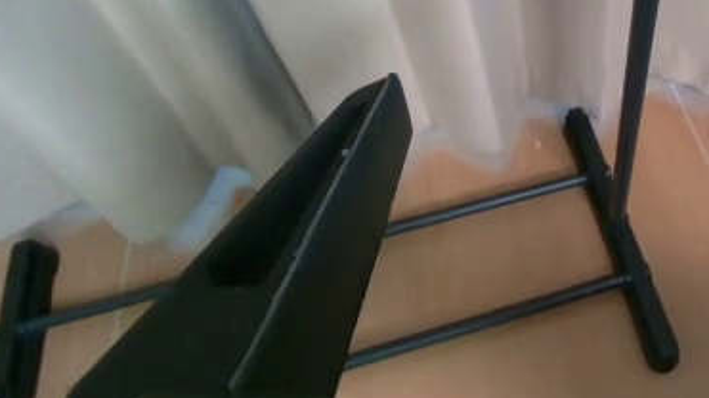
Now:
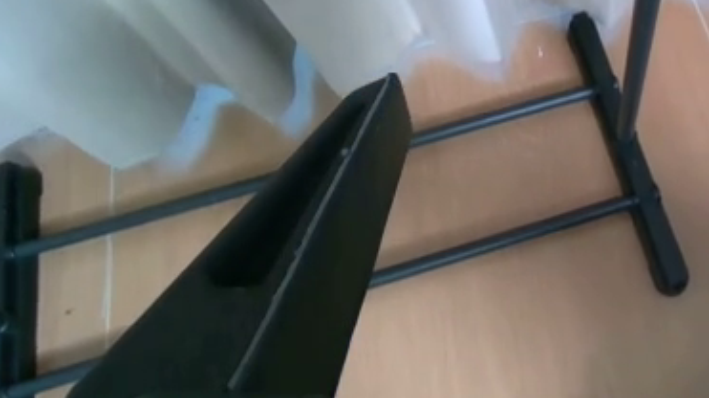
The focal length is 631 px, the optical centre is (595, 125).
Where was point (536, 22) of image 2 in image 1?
[534, 117]
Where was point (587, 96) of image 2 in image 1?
[581, 182]
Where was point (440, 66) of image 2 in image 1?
[446, 157]
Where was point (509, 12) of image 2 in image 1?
[510, 105]
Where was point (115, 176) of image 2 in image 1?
[131, 253]
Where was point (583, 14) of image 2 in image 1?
[578, 109]
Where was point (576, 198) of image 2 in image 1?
[570, 277]
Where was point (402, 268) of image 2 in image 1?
[399, 344]
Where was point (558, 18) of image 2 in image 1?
[555, 113]
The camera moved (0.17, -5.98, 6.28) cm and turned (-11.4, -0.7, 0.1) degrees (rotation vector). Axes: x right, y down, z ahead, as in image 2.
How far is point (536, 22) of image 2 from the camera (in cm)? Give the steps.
Match in image 1: (534, 117)
Lens distortion: small
With the camera's turn undone = (534, 117) rotated by (11.4, 0.7, -0.1) degrees = (540, -10)
Shift in y = -10 - 22 = -32 px
Pixels from centre = -10 - 125 = -135 px
Depth = (focal length · move down - pixels from centre · move ahead) / shift = (631 · (-5.98) - (-135) · 6.28) / (-32) = (-3773.38 - (-847.8)) / (-32) = -2925.58 / (-32) = 91.4 cm
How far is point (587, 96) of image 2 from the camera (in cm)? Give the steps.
Match in image 1: (581, 182)
Lens distortion: small
With the camera's turn undone = (581, 182) rotated by (11.4, 0.7, -0.1) degrees = (589, 56)
Shift in y = 56 - 96 = -40 px
Pixels from centre = 56 - 125 = -69 px
Depth = (focal length · move down - pixels from centre · move ahead) / shift = (631 · (-5.98) - (-69) · 6.28) / (-40) = (-3773.38 - (-433.32)) / (-40) = -3340.06 / (-40) = 83.5 cm
